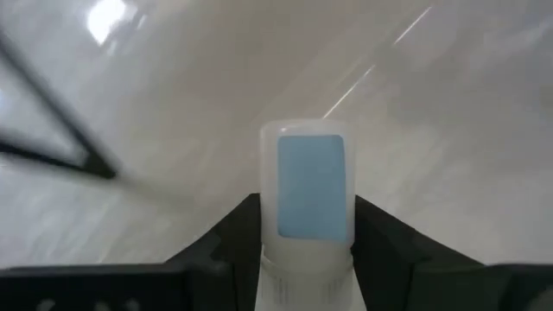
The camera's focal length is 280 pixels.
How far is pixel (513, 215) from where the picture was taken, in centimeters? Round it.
around 17 centimeters
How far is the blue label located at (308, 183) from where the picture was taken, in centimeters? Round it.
around 8 centimeters
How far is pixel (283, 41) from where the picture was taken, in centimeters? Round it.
around 21 centimeters
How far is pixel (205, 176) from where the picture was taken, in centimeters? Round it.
around 19 centimeters
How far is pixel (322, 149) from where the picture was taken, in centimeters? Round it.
around 8 centimeters
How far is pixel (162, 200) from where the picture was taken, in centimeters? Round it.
around 18 centimeters
